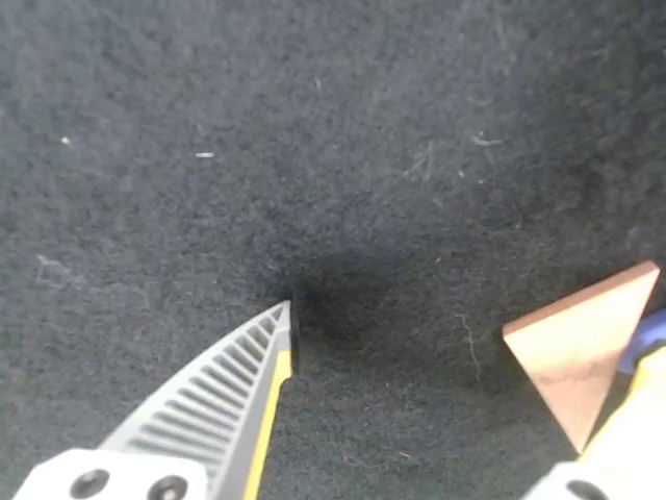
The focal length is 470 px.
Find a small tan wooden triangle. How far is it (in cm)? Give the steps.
Location: (579, 354)
Opposite edges: (521, 316), (619, 359)
Apparent size = sqrt((619 - 521)^2 + (359 - 316)^2) = 107 px
True size ≈ 2.7 cm
Distance = focal length * true size / apparent size = 470 * 2.7 / 107 = 11.9 cm
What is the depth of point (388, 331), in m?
0.120
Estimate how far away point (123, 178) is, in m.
0.099
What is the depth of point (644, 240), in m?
0.104
